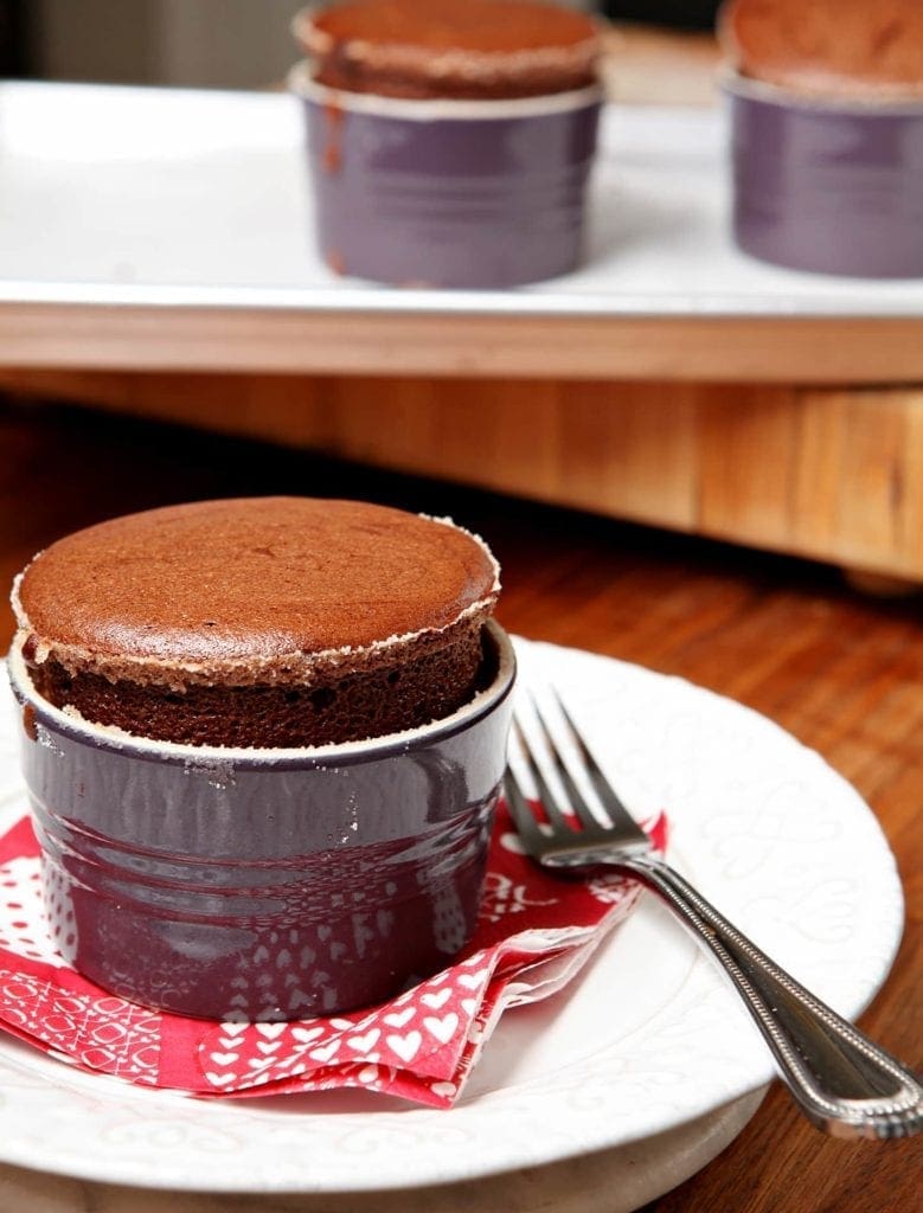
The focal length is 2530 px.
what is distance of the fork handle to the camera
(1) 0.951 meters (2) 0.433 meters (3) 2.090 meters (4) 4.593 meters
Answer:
2
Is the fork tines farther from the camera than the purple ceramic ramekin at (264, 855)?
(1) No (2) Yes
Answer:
2
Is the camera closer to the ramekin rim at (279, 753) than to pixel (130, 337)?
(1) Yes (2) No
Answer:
1
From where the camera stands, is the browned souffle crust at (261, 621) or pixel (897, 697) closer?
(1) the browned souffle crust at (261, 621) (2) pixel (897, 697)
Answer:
1
